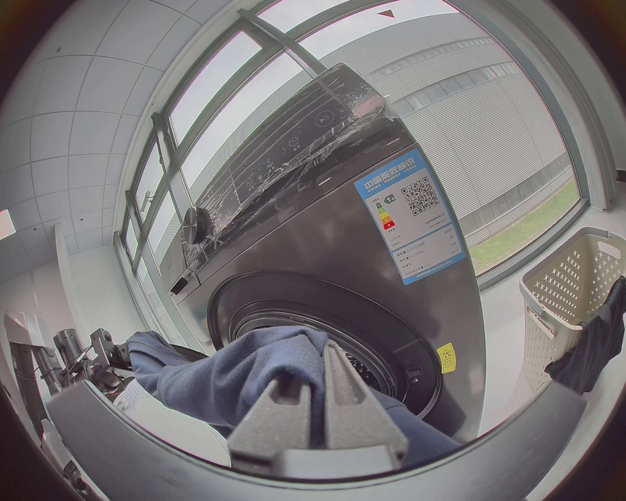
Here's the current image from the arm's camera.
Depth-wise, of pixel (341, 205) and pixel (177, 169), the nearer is pixel (341, 205).
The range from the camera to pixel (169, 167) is 1.24 m.
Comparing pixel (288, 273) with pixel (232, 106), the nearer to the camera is pixel (288, 273).
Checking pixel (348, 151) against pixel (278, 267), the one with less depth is pixel (348, 151).
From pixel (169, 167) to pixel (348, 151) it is 1.95 m.
